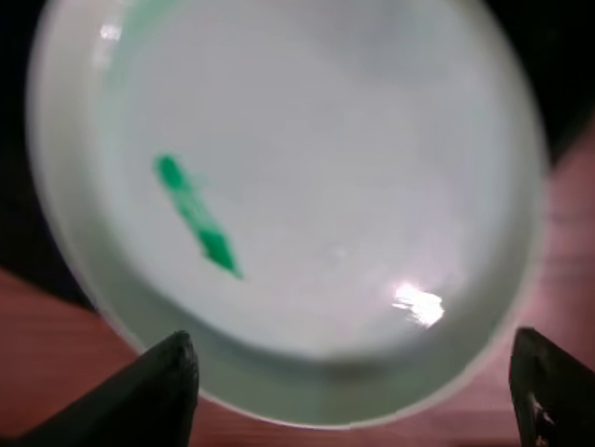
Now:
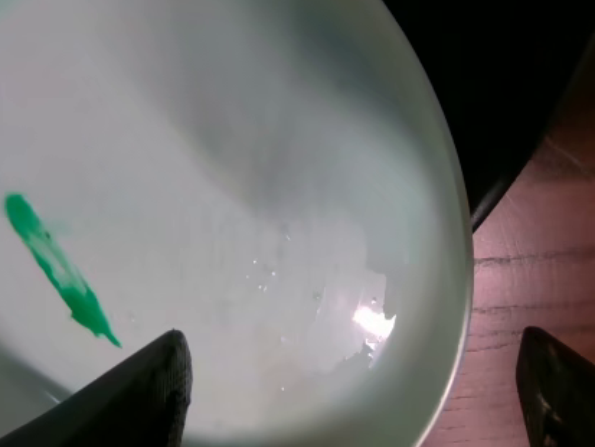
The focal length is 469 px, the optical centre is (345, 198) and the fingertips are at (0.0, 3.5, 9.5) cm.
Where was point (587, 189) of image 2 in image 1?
out of view
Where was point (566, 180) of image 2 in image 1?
out of view
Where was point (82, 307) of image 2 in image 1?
[215, 247]
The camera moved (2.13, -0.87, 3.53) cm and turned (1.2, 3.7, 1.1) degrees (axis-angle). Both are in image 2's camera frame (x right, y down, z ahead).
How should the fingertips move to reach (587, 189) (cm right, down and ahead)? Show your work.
Match in image 1: out of view, so can't triangulate
Depth by eye ≈ 12.3 cm
Right of the camera = (x - centre x) · depth / focal length = (587 - 345) · 12.3 / 469 = 6.3 cm
Down from the camera = (y - centre y) · depth / focal length = (189 - 198) · 12.3 / 469 = -0.2 cm
Offset = (right, down, depth) - fingertips = (6.3, -0.2, 12.3) - (0.0, 3.5, 9.5) = (6.3, -3.7, 2.8) cm
Would the fingertips close on that exact spot? no
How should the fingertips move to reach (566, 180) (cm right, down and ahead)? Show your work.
Match in image 1: out of view, so can't triangulate
Depth by eye ≈ 12.3 cm
Right of the camera = (x - centre x) · depth / focal length = (566 - 345) · 12.3 / 469 = 5.8 cm
Down from the camera = (y - centre y) · depth / focal length = (180 - 198) · 12.3 / 469 = -0.5 cm
Offset = (right, down, depth) - fingertips = (5.8, -0.5, 12.3) - (0.0, 3.5, 9.5) = (5.8, -4.0, 2.8) cm
Would the fingertips close on that exact spot? no
